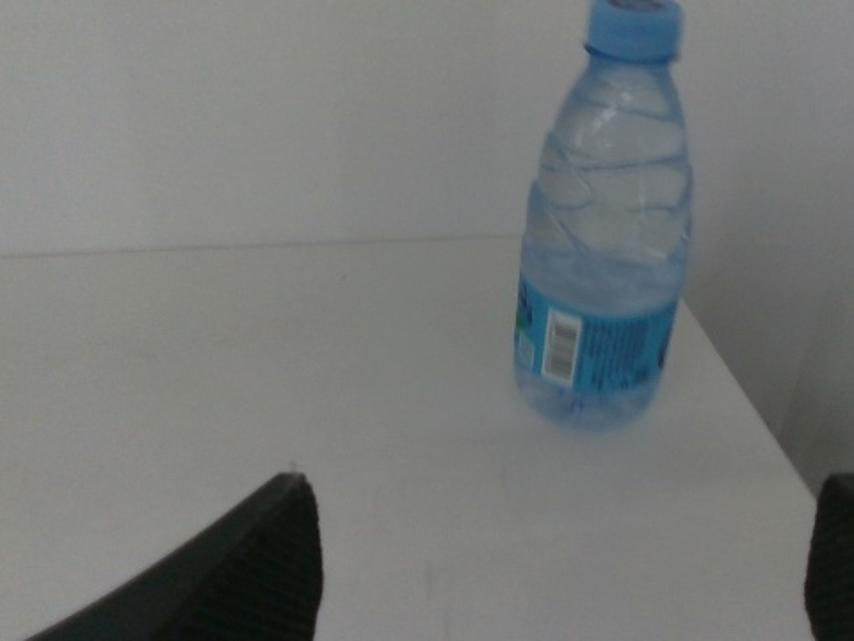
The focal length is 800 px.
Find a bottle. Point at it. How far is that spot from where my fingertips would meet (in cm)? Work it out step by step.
Where the fingertips would meet: pixel (566, 533), depth ~ 11.9 cm
Bottle: pixel (566, 355), depth ~ 30.8 cm
Ahead = object depth - fingertip depth = 30.8 - 11.9 = 18.9 cm
Right of the fingertips ~ 1.1 cm
Down from the fingertips ~ -1.8 cm
Total distance = sqrt(ahead**2 + right**2 + down**2) = sqrt(18.9**2 + 1.1**2 + (-1.8)**2) = 19.0 cm
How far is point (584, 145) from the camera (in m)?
0.27
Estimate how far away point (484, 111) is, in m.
0.43
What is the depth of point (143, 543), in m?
0.27
